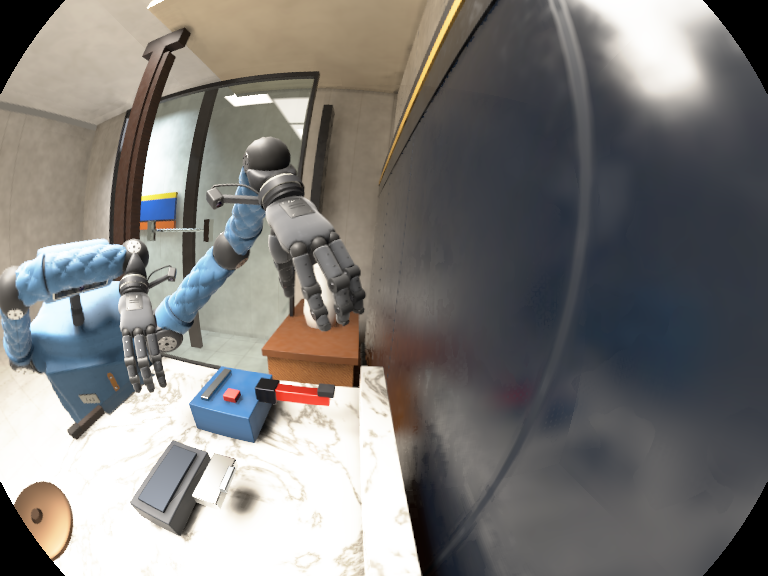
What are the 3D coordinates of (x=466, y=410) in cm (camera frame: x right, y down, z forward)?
(8.3, 12.3, 23.2)

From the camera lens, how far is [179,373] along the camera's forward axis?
1.531 ft

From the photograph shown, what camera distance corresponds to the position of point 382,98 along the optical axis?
1.97 meters

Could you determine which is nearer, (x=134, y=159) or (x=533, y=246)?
(x=533, y=246)

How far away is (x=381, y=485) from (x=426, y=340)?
23.0cm

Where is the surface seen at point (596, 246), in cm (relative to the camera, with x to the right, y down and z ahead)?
(10.8, -2.1, 10.0)

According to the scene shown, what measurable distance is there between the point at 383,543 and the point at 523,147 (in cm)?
38.6

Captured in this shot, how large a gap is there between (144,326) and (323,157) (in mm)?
1934

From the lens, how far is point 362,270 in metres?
2.32

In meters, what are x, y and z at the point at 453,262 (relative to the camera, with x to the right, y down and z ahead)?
(0.087, -0.032, 0.314)

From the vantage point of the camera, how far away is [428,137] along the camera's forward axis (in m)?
0.47

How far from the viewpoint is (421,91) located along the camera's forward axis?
52.8 centimetres

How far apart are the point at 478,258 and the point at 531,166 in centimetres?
10.9

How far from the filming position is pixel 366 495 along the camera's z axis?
0.24 m

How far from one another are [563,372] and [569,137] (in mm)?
140

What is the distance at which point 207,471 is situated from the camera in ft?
0.70

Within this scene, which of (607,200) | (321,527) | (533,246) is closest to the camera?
(607,200)

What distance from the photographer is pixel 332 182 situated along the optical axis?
6.958 ft

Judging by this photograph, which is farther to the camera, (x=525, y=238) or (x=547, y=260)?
(x=525, y=238)

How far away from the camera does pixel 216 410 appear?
12.87 inches

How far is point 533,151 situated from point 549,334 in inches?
5.09

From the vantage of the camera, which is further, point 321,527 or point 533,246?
point 321,527

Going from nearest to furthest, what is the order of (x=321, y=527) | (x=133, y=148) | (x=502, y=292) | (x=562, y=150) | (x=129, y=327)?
(x=562, y=150), (x=502, y=292), (x=321, y=527), (x=129, y=327), (x=133, y=148)
